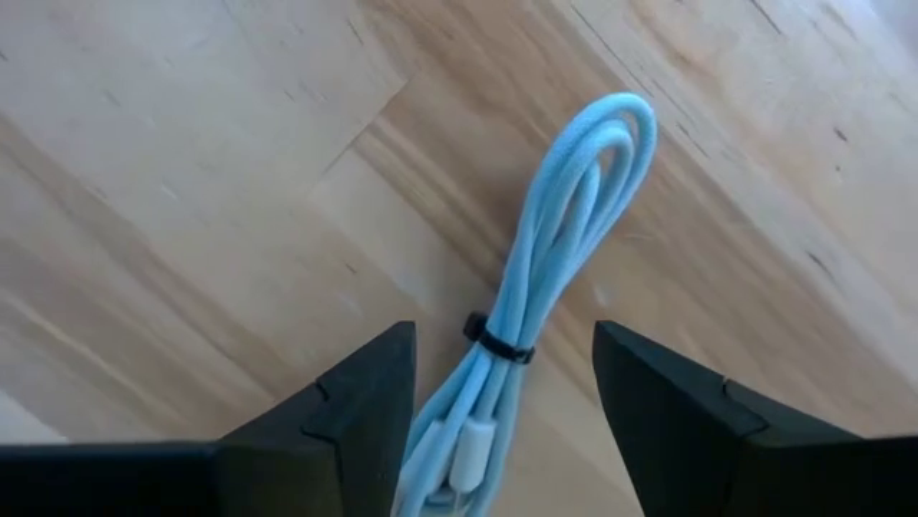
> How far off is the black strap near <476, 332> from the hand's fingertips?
My estimate: 0.9 centimeters.
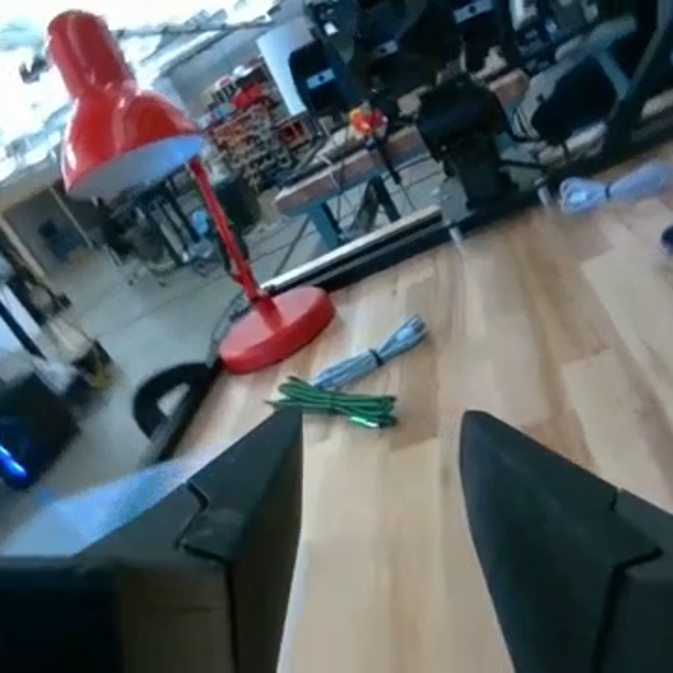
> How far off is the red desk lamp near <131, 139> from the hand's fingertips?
My estimate: 43.7 centimeters.
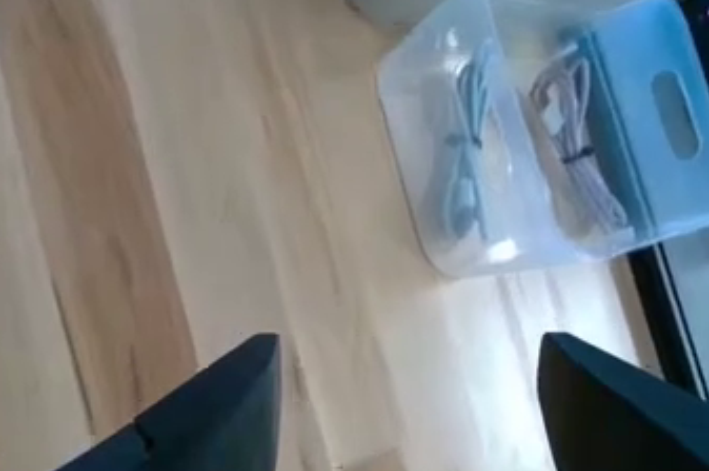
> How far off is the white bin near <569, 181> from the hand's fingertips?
My estimate: 33.3 centimeters.
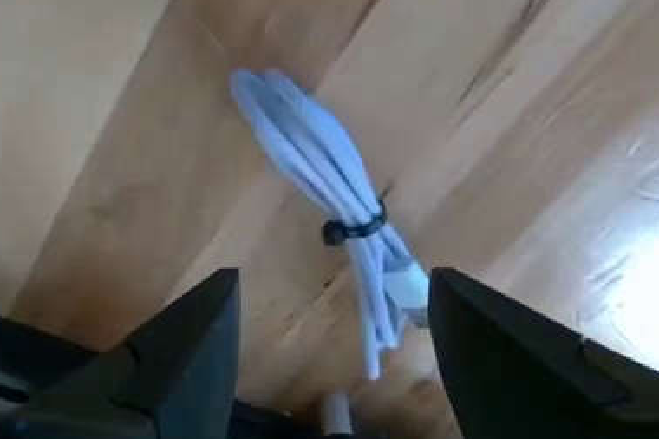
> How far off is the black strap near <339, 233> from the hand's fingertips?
My estimate: 5.5 centimeters.
